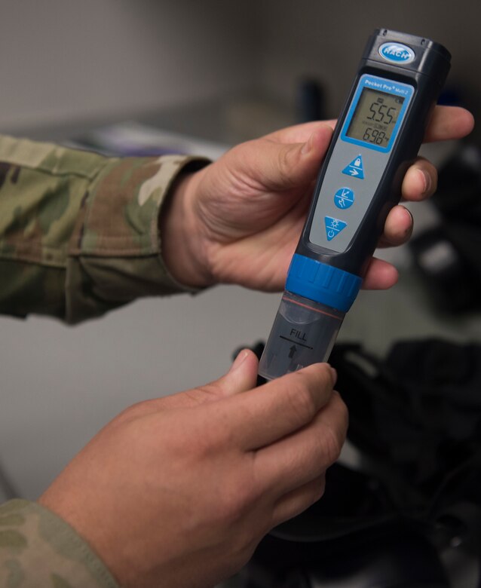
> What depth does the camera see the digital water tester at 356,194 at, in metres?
0.454 metres
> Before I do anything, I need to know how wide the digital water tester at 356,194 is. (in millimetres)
39 millimetres
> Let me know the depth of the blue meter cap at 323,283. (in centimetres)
44.6 centimetres
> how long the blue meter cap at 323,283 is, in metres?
0.036 metres
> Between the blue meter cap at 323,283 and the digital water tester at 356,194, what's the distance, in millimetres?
48 millimetres
